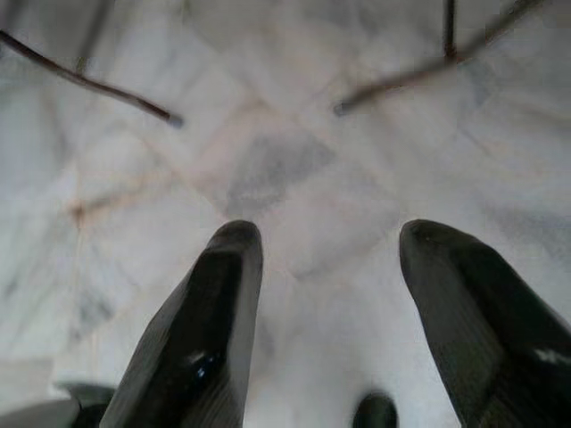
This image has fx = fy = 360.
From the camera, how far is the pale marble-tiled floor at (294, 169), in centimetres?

77.1

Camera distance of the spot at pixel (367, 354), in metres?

0.624

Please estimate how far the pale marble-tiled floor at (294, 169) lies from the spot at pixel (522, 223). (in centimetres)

43.9

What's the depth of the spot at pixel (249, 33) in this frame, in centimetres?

89.9

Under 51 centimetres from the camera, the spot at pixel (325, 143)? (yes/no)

no

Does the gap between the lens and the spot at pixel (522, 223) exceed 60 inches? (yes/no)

no

